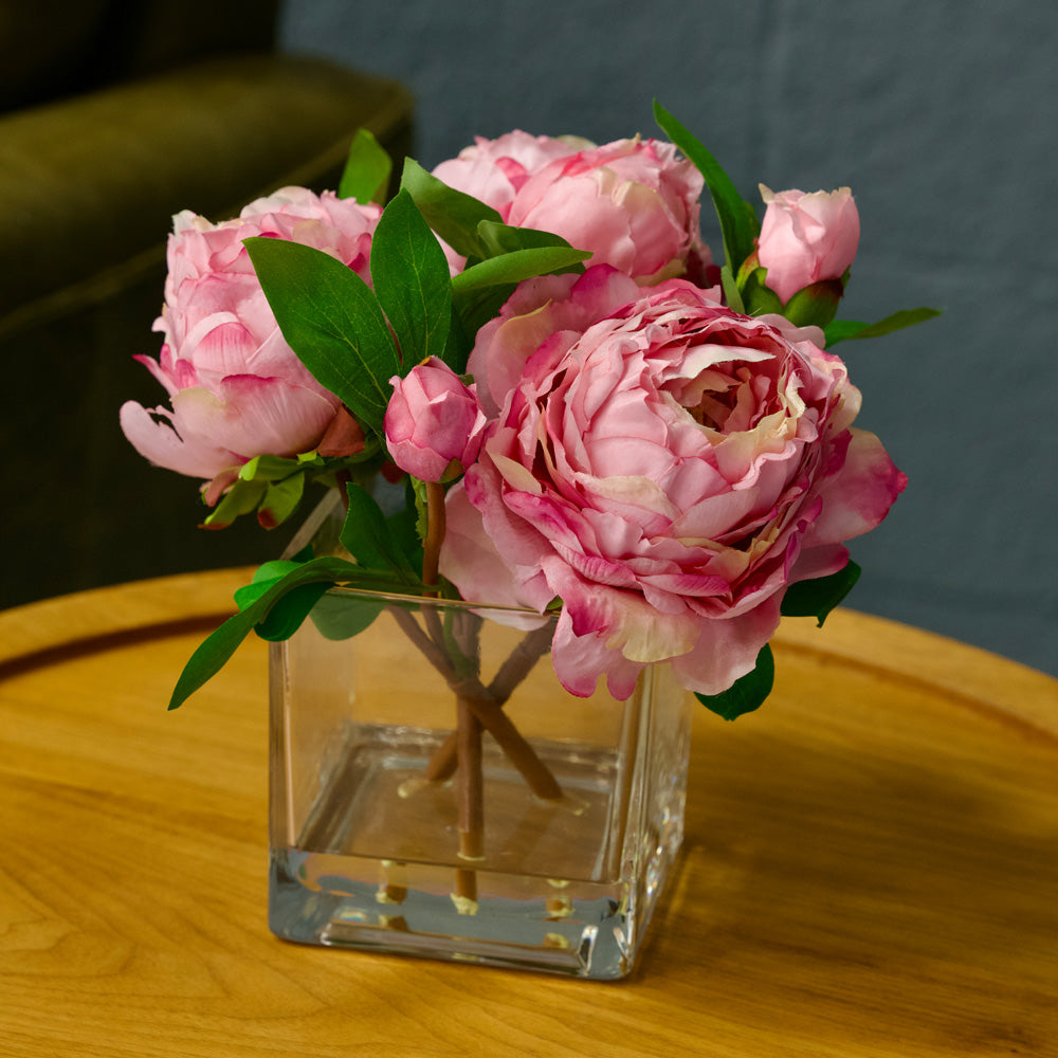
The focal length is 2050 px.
From the image, the width of the peony bloom at (667, 485) is estimated at 117 mm.
From the image, the width of the green leaf at (329, 323) is estimated at 27 mm.
From the image, the width of the square glass vase at (466, 789) is estimated at 118 mm.
From the image, the width of the pink peony bud at (433, 422) is estimated at 27 mm.
From the image, the width of the flower arrangement is estimated at 205 mm.
The actual distance between the pink peony bud at (433, 422) and the flower arrangement at (533, 397) is close to 29 mm.
Taking depth into account, the square glass vase at (466, 789) and the brown stem in water at (484, 711) are 28 mm apart.
